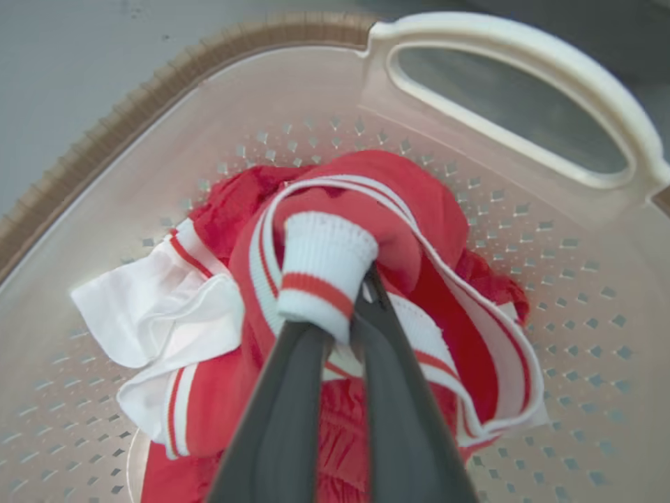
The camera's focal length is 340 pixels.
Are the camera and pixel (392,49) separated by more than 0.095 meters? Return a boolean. True
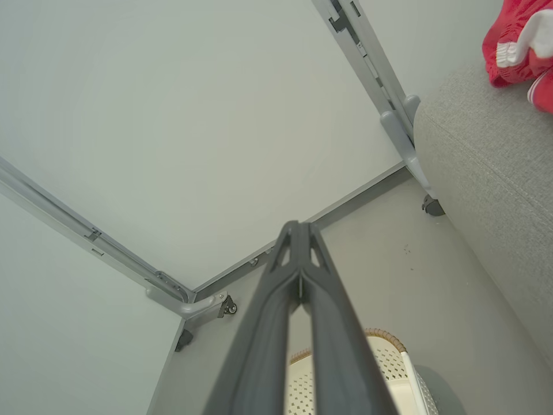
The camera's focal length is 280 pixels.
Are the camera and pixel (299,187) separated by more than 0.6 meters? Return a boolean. True
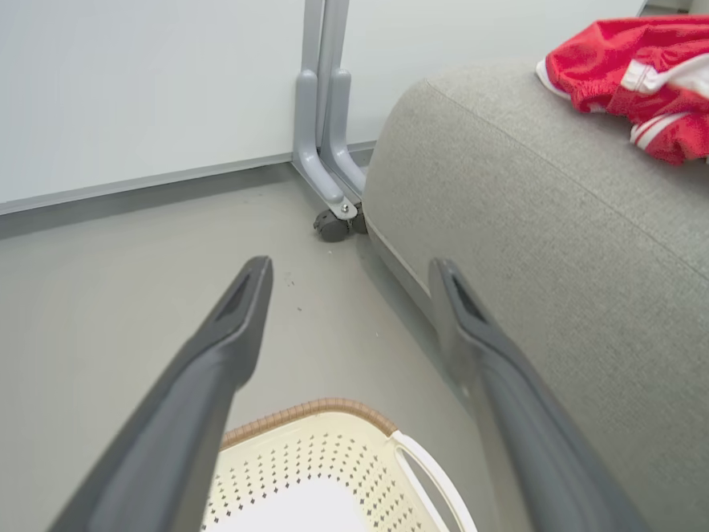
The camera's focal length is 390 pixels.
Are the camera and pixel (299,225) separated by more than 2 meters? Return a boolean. False
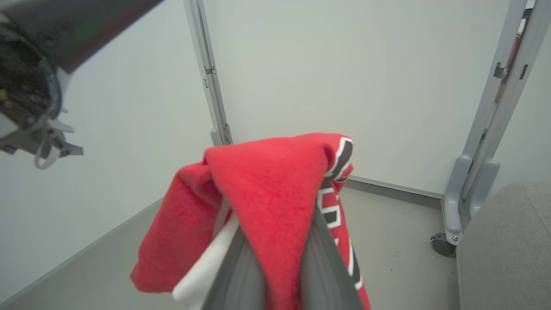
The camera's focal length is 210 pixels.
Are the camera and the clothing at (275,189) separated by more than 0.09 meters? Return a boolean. False
